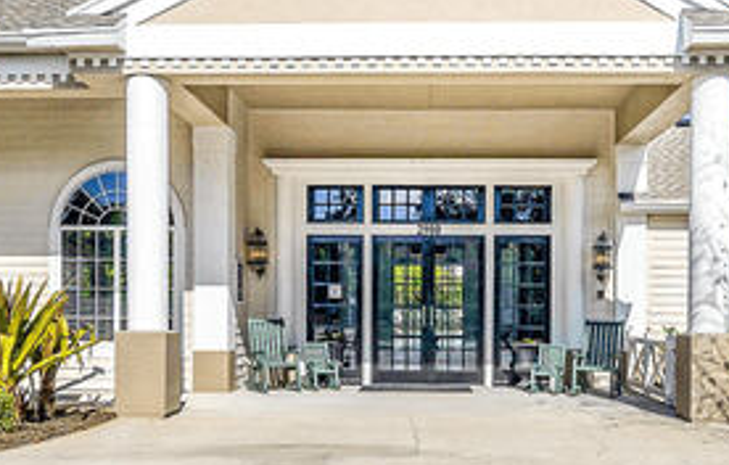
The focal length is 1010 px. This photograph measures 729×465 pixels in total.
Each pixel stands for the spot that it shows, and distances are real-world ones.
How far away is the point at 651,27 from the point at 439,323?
6.08 m

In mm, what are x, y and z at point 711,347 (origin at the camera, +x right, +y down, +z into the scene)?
(3573, 1178, 10310)

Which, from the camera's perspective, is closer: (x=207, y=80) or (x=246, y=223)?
(x=207, y=80)

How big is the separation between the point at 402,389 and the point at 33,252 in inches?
210

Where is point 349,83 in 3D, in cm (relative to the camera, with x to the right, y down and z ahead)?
(-16, -168, 1128)

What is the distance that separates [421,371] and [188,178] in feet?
15.0

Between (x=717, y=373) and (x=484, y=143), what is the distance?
18.9ft

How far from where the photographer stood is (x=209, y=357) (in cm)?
1282

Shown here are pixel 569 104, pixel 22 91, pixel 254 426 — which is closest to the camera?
pixel 254 426

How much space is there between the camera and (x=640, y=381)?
13.5 m

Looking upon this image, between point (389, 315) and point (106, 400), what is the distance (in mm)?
4323

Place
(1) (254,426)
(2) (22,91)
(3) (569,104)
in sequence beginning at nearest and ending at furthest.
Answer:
(1) (254,426), (2) (22,91), (3) (569,104)

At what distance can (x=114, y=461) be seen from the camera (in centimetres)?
815

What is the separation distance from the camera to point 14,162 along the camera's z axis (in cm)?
1360

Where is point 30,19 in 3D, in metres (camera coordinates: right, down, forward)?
(-4.00, -2.55, 12.11)

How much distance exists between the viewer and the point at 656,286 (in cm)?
1475

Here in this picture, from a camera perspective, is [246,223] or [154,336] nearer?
[154,336]

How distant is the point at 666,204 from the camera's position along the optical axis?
47.2 ft

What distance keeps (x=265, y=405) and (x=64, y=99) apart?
16.4 ft

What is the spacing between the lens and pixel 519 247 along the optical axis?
15.1m

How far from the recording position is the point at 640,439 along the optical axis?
9.31 metres

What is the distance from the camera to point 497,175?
14.9 meters

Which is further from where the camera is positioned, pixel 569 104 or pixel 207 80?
pixel 569 104
